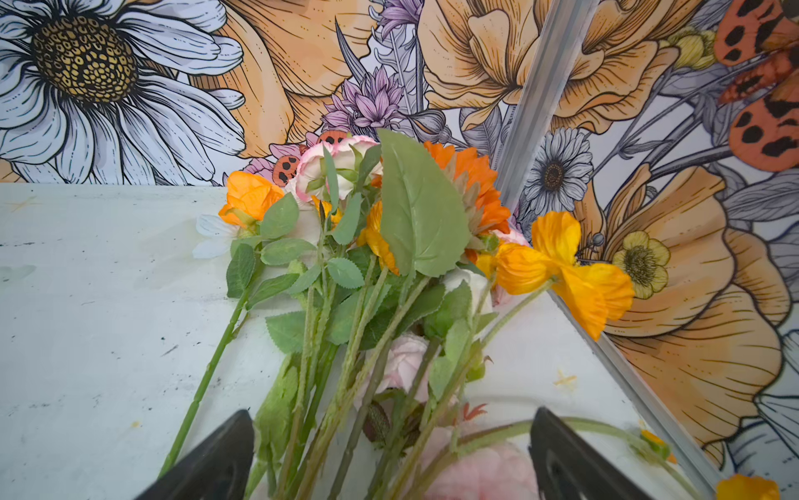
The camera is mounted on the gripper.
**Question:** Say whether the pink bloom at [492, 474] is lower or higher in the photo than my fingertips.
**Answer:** Lower

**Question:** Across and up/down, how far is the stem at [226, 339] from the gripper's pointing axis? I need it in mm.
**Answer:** 127 to the left, then 56 down

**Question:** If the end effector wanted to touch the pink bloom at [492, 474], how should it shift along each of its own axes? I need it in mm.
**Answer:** 44 to the right, then 47 down, then 9 forward

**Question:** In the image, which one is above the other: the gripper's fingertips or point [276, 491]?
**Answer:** The gripper's fingertips

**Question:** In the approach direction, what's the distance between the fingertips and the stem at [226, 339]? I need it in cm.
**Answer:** 10.1

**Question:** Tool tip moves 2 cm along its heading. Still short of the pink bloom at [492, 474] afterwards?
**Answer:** No

